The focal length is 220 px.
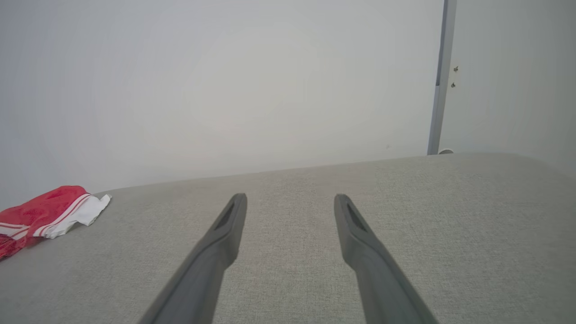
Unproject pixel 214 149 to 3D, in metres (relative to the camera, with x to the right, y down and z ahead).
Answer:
(-0.212, -0.036, 0.645)

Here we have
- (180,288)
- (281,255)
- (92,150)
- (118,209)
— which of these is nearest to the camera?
(180,288)

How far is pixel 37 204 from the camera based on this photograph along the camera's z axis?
17.92 inches

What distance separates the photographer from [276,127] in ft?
1.958

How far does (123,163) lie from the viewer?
0.707m

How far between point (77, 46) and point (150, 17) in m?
0.229

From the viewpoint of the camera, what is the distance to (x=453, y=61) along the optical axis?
0.537m

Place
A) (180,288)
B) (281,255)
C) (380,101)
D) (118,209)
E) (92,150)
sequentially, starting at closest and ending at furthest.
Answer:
(180,288), (281,255), (118,209), (380,101), (92,150)

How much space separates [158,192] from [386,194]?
45.9 cm

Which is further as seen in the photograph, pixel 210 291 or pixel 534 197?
pixel 534 197

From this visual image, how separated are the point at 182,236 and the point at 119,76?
1.658 ft

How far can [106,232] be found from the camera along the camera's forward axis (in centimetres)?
37.8

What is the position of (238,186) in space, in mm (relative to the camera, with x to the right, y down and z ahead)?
(-96, 49, 434)

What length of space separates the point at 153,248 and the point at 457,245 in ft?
1.267

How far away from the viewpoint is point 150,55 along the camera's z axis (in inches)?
21.35

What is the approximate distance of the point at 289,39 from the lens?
0.499 m

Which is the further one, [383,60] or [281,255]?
[383,60]

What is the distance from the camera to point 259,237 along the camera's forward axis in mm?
295

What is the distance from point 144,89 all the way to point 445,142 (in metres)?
0.846

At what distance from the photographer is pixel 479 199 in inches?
11.44

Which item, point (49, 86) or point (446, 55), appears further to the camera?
point (49, 86)

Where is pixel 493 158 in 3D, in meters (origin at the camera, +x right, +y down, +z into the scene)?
(0.364, -0.006, 0.385)

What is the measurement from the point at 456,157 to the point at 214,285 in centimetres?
47.2
